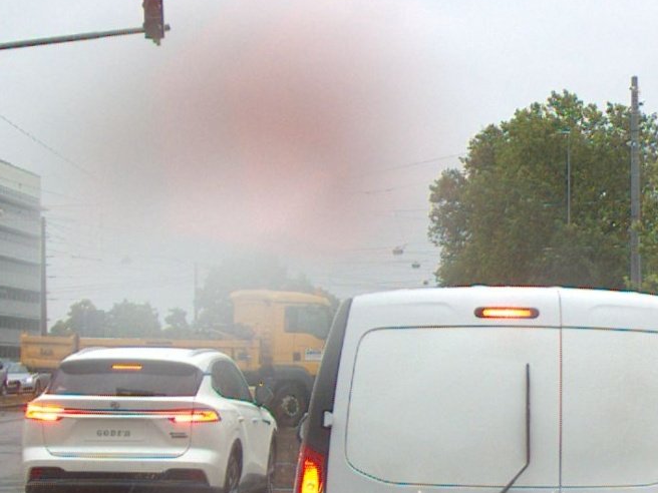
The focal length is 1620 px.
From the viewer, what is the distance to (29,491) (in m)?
14.4

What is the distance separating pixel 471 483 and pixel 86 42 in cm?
1863

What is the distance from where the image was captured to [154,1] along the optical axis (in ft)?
76.7

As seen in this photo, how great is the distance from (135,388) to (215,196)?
5.68 ft

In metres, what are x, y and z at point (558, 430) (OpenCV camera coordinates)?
(0.80, 0.62, 5.67)

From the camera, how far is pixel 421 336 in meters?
5.84

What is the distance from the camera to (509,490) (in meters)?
5.69

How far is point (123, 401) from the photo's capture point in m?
14.4

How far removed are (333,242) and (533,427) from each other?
3.09 feet

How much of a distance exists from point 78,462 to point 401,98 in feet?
30.3

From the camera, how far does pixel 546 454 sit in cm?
567

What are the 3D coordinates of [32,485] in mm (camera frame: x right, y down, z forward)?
(-2559, 1996, 14520)

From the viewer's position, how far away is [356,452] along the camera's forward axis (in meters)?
5.76

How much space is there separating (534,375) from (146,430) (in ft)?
29.6

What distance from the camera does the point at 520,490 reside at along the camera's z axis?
18.7 ft

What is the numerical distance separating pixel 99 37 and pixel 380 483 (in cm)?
1867

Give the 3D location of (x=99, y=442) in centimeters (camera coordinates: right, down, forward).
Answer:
(-198, 164, 1448)

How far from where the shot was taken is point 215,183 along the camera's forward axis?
14.6 m
